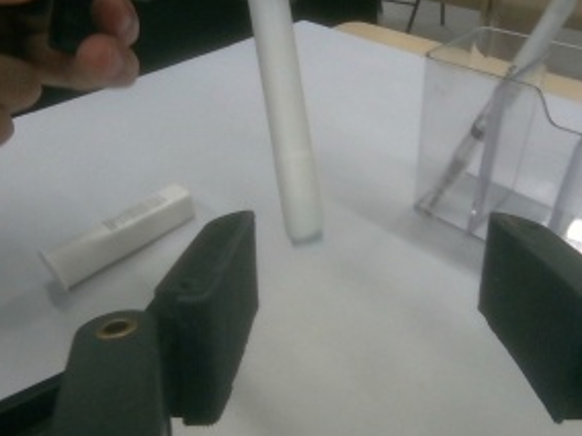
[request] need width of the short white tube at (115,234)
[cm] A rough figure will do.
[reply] 2cm
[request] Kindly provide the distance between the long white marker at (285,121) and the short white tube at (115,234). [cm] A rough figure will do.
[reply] 17cm
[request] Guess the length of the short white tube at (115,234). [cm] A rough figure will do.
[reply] 9cm
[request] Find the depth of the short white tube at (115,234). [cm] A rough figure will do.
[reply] 26cm
